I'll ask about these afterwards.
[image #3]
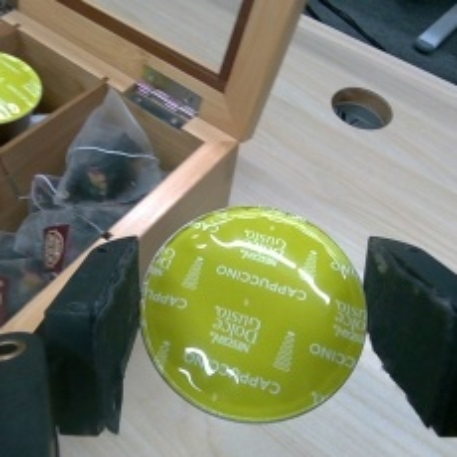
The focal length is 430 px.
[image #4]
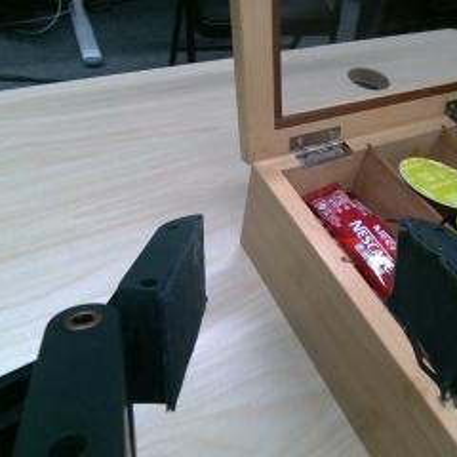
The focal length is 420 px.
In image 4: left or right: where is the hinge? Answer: right
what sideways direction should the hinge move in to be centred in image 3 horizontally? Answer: right
